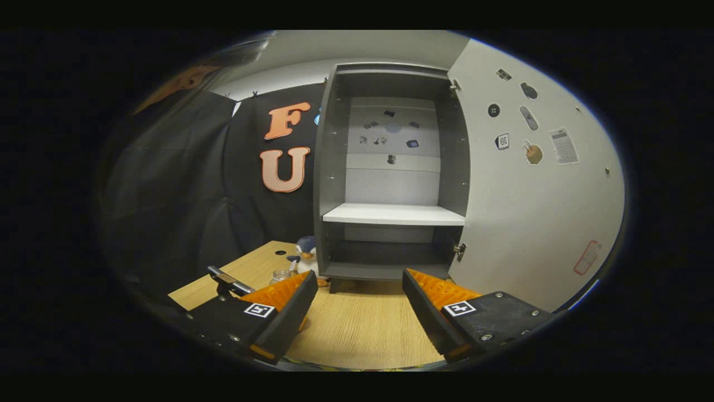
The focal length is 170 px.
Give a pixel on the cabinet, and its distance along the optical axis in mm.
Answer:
[390, 215], 461 mm

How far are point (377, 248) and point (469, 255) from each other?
1.253 ft

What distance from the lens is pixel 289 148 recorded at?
851 mm

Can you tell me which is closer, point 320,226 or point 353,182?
point 320,226

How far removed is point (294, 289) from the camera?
0.111 m

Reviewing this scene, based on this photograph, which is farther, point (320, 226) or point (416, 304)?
point (320, 226)

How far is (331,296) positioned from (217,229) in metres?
0.821

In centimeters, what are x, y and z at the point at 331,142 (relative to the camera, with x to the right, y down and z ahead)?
(-7.7, -23.8, 44.5)

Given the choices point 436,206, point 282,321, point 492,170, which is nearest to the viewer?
point 282,321

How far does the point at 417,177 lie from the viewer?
2.121 feet

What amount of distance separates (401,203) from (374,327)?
0.534 m

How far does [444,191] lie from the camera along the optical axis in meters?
0.562

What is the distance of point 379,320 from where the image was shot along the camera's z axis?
362 mm

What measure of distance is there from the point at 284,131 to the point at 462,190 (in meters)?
0.976

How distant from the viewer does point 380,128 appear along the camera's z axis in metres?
0.621

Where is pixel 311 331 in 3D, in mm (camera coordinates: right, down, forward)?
(-119, 342, 313)

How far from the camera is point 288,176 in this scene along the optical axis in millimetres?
899

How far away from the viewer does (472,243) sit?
313 millimetres
